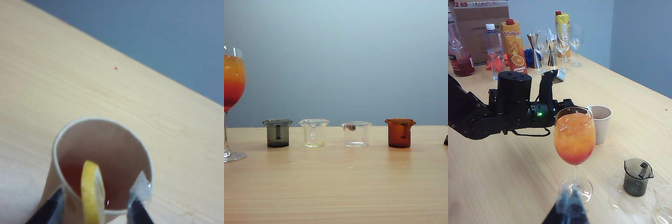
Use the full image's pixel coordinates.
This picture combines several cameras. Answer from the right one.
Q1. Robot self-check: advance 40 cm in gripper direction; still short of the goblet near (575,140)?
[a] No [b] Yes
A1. [a]

